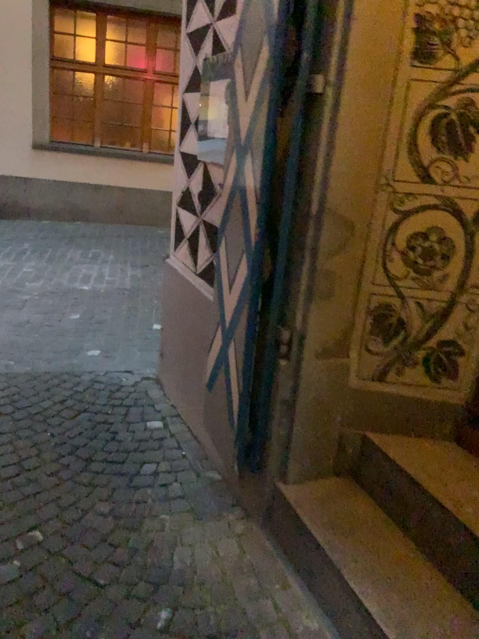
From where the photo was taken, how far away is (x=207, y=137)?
2.29 metres

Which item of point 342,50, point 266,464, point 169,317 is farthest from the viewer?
point 169,317

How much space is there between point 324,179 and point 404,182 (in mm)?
258

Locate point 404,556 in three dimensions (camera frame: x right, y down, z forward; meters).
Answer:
(0.48, 0.70, 1.53)

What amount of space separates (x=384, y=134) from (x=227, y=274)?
26.1 inches

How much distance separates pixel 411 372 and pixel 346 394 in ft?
0.74

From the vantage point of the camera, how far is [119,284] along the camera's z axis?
4.90m

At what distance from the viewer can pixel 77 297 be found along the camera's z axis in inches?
177

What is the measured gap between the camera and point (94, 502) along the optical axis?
2.00 meters

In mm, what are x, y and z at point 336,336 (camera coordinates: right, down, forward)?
(316, 79, 1706)

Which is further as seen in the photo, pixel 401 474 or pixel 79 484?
pixel 79 484

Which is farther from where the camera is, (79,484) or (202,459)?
(202,459)

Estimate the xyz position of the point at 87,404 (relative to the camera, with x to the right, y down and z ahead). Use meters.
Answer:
(-0.78, 0.48, 2.75)

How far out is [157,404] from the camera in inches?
110

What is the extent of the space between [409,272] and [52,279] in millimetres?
4030

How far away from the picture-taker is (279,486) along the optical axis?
180 centimetres

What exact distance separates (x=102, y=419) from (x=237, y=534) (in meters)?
1.05

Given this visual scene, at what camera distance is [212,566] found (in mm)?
1687

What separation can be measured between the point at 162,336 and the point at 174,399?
0.37 m

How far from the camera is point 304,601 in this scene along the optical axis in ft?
5.11

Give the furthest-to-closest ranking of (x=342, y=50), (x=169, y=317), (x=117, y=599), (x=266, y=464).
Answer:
1. (x=169, y=317)
2. (x=266, y=464)
3. (x=117, y=599)
4. (x=342, y=50)

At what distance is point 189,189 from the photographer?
8.49 ft

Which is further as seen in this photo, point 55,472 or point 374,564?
point 55,472
